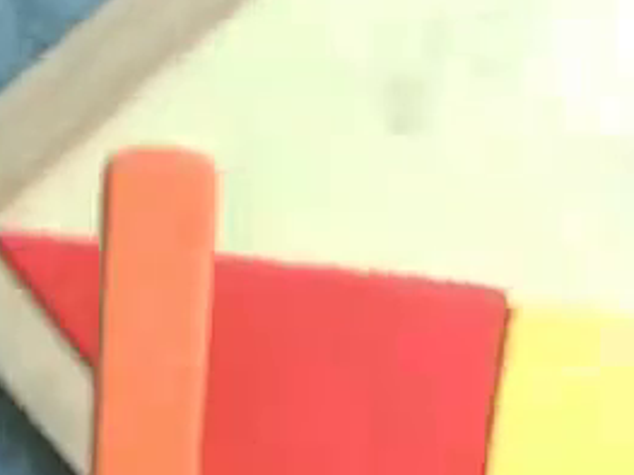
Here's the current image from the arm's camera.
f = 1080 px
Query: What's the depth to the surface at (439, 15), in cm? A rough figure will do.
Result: 15 cm
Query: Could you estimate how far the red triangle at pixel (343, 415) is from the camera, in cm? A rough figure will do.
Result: 14 cm
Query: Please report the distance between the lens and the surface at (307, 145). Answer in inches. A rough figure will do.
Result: 6 in
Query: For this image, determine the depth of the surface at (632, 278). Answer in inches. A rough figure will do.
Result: 6 in
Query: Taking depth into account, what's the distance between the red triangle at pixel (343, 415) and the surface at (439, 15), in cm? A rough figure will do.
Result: 5 cm
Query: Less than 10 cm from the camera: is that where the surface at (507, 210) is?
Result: no
